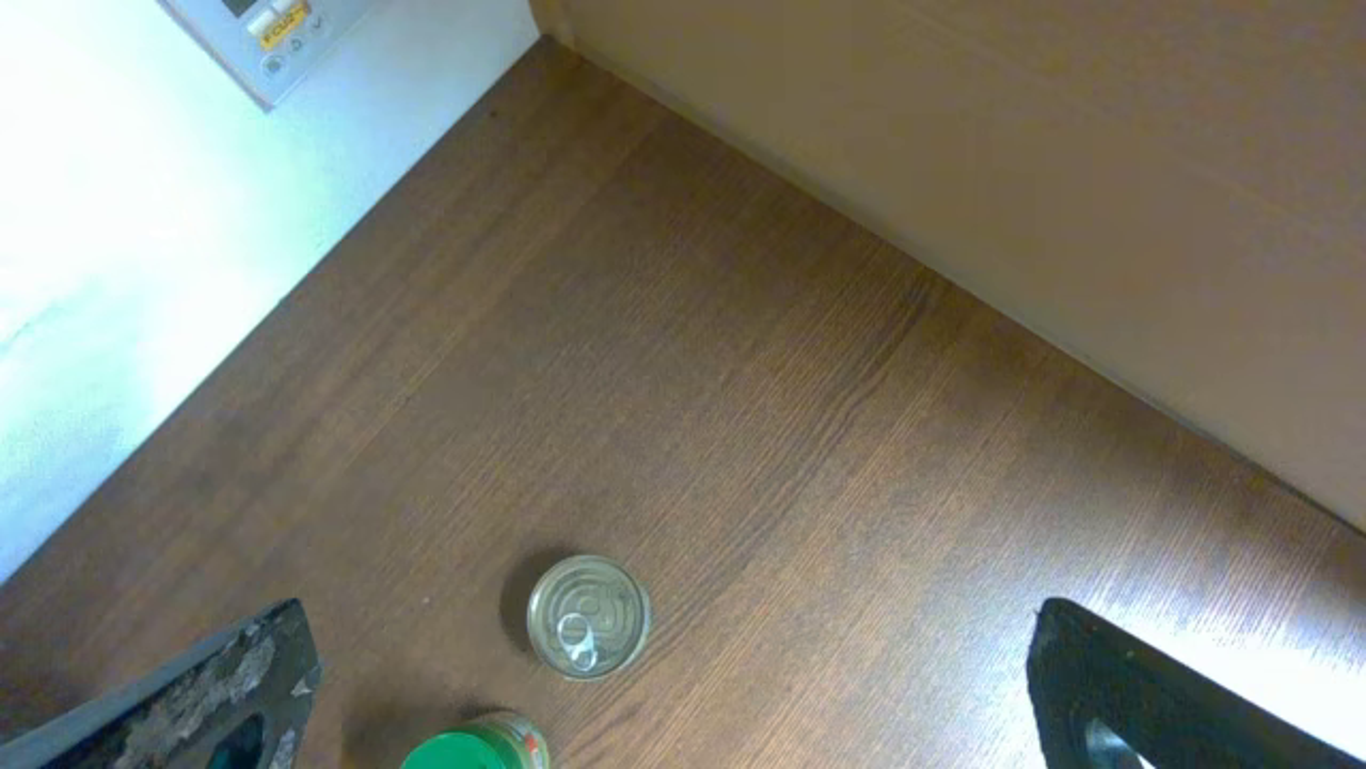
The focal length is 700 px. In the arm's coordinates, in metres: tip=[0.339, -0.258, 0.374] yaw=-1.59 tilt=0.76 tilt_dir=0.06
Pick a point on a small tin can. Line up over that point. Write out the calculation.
Small tin can: pixel (590, 601)
Going straight down, the gripper lands at: (723, 622)
Error right in the picture ≈ -0.083 m
Error up in the picture ≈ 0.012 m
Picture right, in the arm's axes = (cos(yaw), sin(yaw)) = (cos(-1.59), sin(-1.59)) = (-0.019, -1.000)
Picture up, in the arm's axes = (-sin(yaw), cos(yaw)) = (1.000, -0.019)
Move = error right × picture right + error up × picture up = -0.083 × (-0.019, -1.000) + 0.012 × (1.000, -0.019) = (0.014, 0.083) m
New position = tip + move = (0.339, -0.258) + (0.014, 0.083) = (0.353, -0.175) m
Distance to move = √(0.014² + 0.083²) = 0.084 m
Already lined up (within 0.02 m)? 0.084 ≥ 0.02, so no
